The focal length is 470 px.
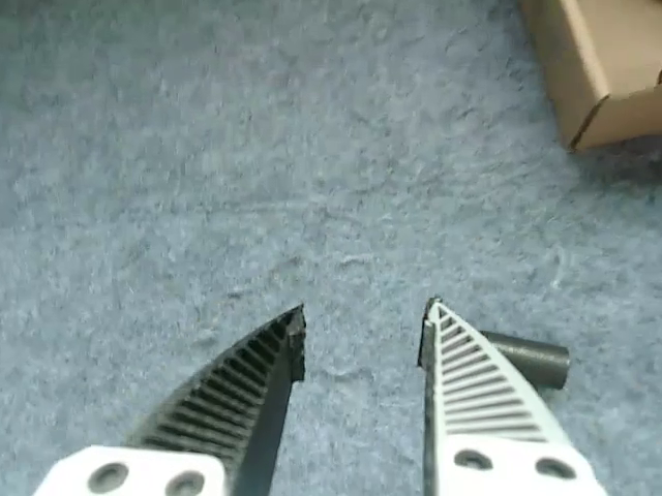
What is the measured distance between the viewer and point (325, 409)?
0.714 ft

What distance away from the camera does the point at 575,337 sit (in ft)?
0.640

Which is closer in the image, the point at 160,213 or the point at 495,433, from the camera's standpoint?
the point at 495,433

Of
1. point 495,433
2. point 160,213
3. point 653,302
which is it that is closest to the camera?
point 495,433

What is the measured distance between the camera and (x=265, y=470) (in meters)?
0.095

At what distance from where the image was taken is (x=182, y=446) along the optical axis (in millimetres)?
82

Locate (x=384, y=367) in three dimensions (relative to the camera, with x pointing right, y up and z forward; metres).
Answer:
(0.025, -0.054, 0.214)

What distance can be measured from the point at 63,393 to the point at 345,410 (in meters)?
0.160

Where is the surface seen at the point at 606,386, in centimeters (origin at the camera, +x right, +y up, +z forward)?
(11.2, -5.6, 18.9)

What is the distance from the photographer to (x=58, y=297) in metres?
0.271

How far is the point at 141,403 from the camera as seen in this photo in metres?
0.244

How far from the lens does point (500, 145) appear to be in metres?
0.219

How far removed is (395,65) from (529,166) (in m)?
0.086

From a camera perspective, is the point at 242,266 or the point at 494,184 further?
the point at 242,266

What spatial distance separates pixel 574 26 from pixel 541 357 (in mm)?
124

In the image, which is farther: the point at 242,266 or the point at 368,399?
the point at 242,266

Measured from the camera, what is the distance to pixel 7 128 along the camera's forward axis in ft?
1.012

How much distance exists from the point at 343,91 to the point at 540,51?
0.095 metres

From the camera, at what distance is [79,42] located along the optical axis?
0.306m

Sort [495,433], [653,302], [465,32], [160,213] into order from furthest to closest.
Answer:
[160,213] > [465,32] > [653,302] > [495,433]

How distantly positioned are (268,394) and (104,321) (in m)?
0.194

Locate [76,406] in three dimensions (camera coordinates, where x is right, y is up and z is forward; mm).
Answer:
(-138, -86, 255)

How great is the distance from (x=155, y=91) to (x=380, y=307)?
187 mm
